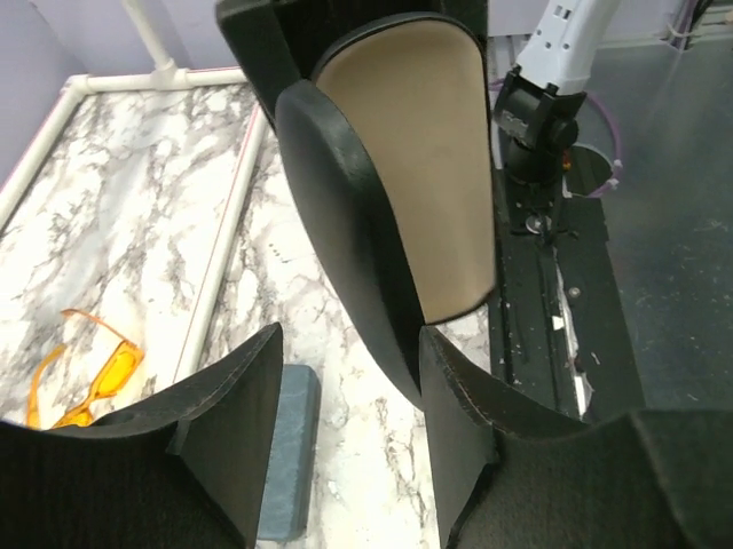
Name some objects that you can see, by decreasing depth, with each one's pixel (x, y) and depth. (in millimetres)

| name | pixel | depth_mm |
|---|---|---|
| white pipe frame | [166, 76] | 771 |
| orange safety glasses | [125, 359] | 503 |

